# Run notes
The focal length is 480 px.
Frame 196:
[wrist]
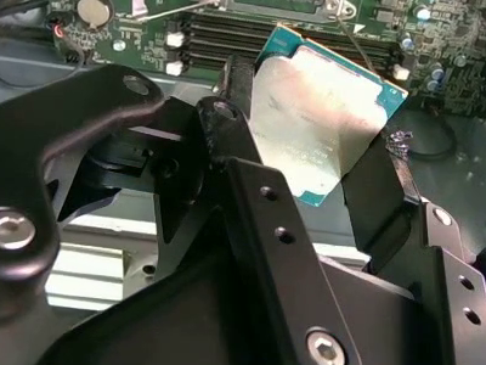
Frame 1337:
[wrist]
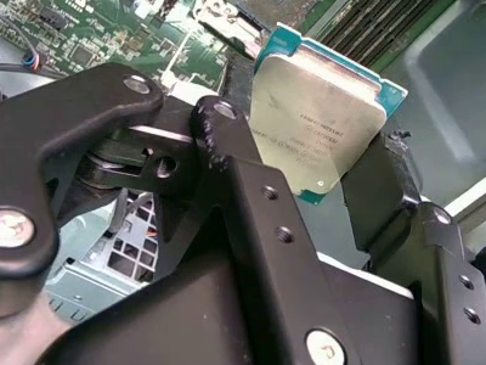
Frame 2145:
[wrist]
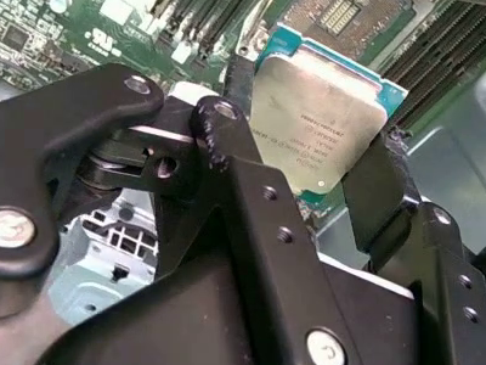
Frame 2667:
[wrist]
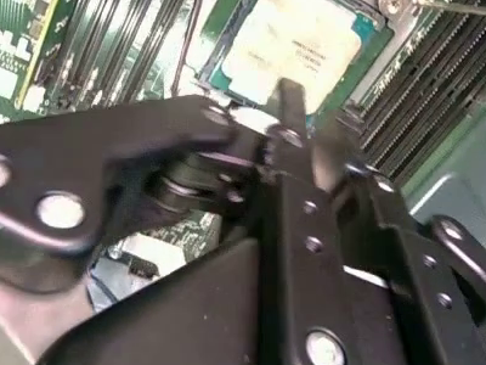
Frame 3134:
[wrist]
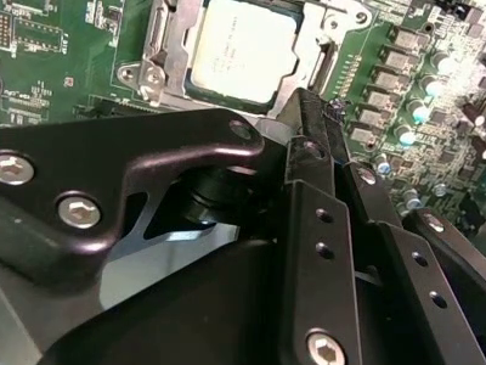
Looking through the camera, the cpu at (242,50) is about 20.7cm away.
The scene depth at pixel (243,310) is 7.6cm.
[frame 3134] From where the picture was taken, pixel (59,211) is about 7.1cm away.
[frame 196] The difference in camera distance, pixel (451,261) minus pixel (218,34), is -21.6cm.
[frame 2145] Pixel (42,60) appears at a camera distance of 26.8cm.
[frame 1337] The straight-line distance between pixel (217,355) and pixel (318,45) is 10.0cm.
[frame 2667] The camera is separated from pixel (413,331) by 7.9cm.
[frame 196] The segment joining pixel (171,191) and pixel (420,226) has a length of 5.8cm.
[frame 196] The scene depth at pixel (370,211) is 13.1cm.
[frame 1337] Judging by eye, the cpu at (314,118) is 14.3cm from the camera.
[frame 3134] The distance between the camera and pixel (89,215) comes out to 7.3cm.
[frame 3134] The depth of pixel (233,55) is 20.8cm.
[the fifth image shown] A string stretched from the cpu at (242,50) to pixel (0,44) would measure 10.8cm.
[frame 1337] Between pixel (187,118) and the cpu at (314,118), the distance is 4.4cm.
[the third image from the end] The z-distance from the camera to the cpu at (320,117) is 14.2cm.
